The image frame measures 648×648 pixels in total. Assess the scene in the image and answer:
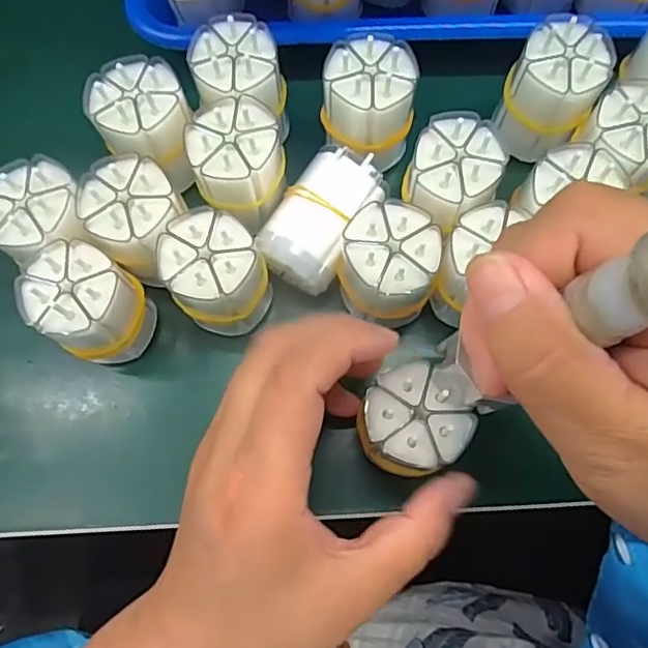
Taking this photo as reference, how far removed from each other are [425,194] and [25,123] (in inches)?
10.29

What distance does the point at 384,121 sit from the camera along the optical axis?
26.8 cm

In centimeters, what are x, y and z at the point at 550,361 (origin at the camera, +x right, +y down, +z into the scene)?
(5.2, 0.9, 13.7)

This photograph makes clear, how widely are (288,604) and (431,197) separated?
0.528ft

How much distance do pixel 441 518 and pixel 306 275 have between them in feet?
0.367

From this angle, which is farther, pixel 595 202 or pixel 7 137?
pixel 7 137

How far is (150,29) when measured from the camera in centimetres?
30.1

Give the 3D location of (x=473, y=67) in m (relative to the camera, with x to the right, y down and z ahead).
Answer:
(0.075, -0.128, 0.298)

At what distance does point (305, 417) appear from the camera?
0.190 metres

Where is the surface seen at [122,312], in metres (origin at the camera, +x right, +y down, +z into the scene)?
(-0.083, -0.005, 0.247)

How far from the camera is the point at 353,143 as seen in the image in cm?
27.6

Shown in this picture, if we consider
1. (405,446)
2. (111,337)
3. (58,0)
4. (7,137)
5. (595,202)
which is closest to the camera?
(595,202)

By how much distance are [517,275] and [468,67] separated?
196 mm

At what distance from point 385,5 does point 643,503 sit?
11.00 inches

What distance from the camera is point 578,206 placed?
14.2 cm

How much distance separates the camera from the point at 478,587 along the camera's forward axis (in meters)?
0.378

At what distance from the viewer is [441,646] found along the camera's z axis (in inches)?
12.58

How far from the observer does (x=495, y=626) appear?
34.0 centimetres

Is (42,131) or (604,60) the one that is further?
(42,131)

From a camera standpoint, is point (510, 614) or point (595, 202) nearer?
point (595, 202)

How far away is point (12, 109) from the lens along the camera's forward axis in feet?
1.177

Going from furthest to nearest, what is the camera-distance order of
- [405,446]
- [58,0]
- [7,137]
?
[58,0] → [7,137] → [405,446]
